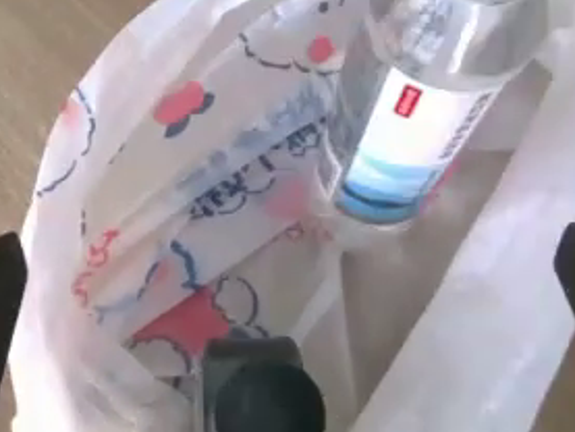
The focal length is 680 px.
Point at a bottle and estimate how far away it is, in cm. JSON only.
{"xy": [455, 30], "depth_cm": 20.3}
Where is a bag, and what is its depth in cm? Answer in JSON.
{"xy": [179, 248], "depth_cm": 33.1}
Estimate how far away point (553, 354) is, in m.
0.254
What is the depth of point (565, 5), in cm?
28.0
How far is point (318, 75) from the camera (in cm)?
35.0
